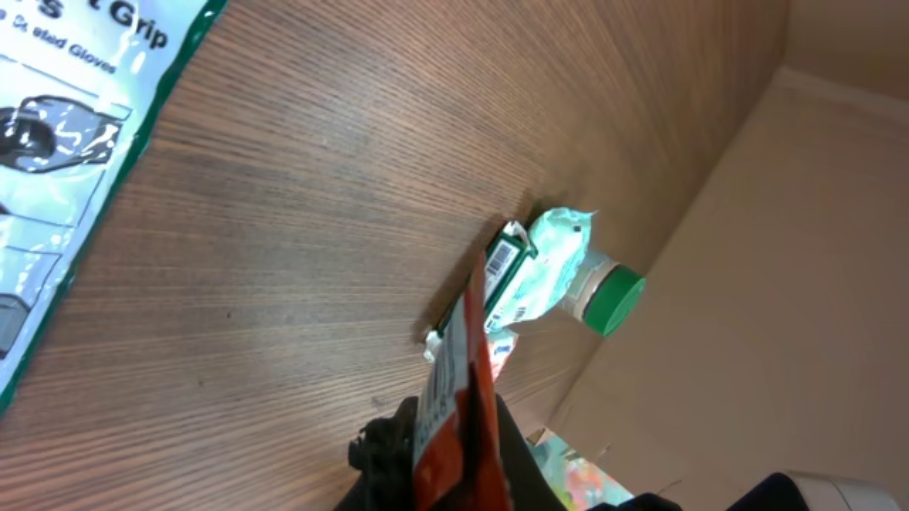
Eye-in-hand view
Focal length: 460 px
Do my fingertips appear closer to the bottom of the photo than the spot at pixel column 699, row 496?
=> No
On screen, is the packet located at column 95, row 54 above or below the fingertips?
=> Above
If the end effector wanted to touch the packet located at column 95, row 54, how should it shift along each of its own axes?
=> 90 mm to the left, 68 mm up and 55 mm forward
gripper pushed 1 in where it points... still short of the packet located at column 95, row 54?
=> Yes
